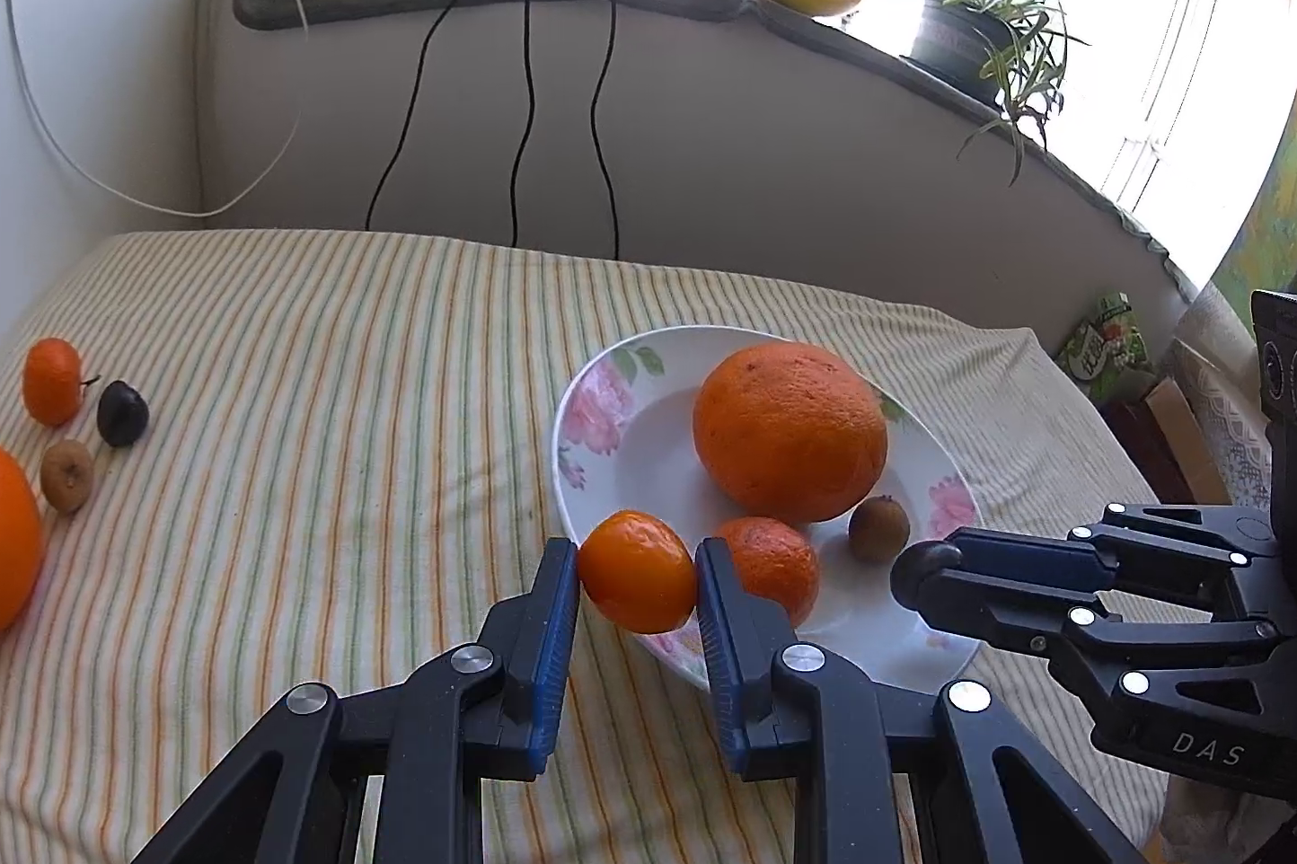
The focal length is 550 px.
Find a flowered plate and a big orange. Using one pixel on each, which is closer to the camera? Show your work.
Flowered plate: at (625, 417), depth ≈ 21.0 cm
Big orange: at (789, 428), depth ≈ 17.1 cm
Compare the depths: 17.1 < 21.0
Closer: big orange
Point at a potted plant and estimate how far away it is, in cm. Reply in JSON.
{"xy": [974, 39], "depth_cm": 41.7}
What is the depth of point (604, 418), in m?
0.201
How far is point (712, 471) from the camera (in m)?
0.194
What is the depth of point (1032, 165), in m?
0.486
